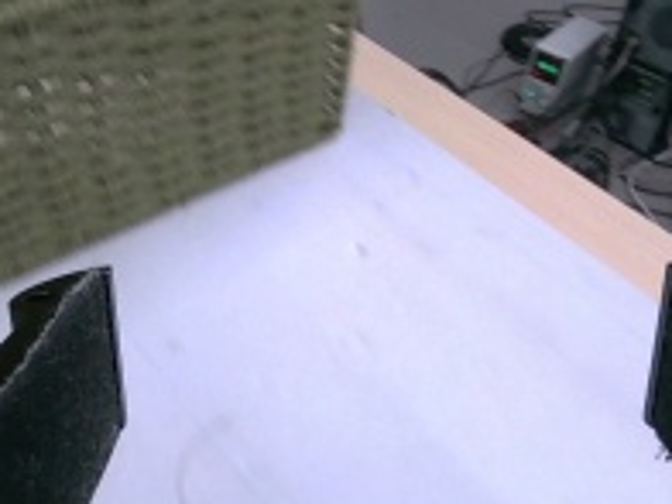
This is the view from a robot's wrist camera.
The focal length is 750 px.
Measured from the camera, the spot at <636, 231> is 407 mm away.
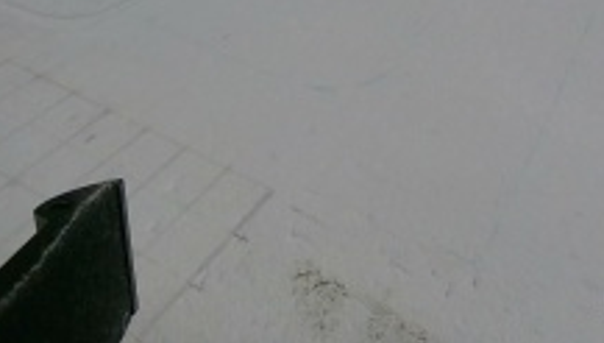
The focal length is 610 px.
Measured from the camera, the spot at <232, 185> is 217 mm away.
